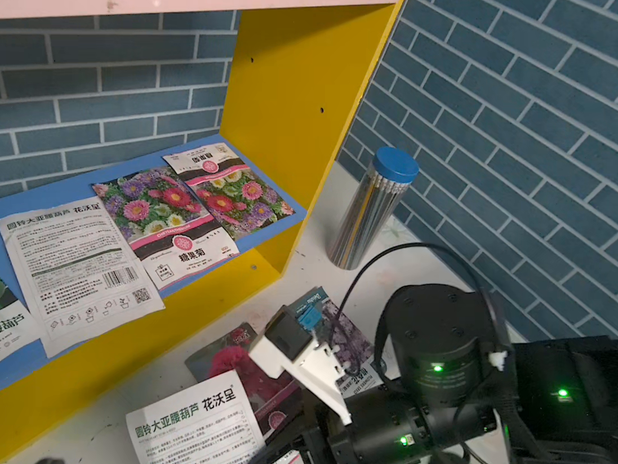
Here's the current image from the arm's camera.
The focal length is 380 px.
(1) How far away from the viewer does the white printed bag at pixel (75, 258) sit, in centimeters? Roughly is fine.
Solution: Maybe 35 centimeters.
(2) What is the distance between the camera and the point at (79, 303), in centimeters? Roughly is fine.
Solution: The depth is 32 centimeters.
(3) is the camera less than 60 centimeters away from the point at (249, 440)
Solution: yep
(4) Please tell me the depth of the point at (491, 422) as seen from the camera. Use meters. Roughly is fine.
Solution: About 0.26 meters from the camera.
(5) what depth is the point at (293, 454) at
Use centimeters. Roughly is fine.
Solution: 32 centimeters from the camera.
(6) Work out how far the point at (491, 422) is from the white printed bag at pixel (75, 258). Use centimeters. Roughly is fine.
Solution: ~38 centimeters
